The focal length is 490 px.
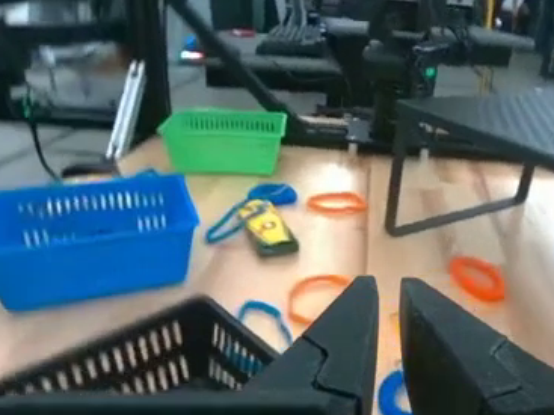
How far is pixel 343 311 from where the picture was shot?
0.08 m

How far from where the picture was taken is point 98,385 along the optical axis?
11.13 inches

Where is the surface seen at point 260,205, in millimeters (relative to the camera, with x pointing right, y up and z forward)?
(-15, 2, 507)

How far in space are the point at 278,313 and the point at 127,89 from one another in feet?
1.58

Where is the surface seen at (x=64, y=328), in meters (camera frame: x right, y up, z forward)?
(-0.144, -0.083, 0.360)

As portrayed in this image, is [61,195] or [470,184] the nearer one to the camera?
[61,195]

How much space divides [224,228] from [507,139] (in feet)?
0.91

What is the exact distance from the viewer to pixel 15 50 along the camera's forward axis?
0.83 m

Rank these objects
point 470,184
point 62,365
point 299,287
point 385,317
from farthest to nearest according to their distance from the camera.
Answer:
point 470,184 > point 299,287 > point 385,317 > point 62,365

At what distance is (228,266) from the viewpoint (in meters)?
0.43

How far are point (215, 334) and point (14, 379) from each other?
0.329 feet

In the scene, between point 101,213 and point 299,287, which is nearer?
point 299,287

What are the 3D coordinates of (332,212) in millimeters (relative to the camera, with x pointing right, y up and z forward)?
(62, -5, 527)

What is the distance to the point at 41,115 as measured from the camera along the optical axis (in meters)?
0.83

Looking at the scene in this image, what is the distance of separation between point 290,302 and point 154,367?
118 millimetres

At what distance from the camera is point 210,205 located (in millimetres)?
543

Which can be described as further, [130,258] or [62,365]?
[130,258]

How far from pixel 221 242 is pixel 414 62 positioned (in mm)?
376

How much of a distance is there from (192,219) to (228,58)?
39.8cm

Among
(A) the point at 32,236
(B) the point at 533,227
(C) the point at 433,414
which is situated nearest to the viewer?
(C) the point at 433,414

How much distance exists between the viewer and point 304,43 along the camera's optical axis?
123.2 centimetres

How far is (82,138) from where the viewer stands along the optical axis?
0.83 metres

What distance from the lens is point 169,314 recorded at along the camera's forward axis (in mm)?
286
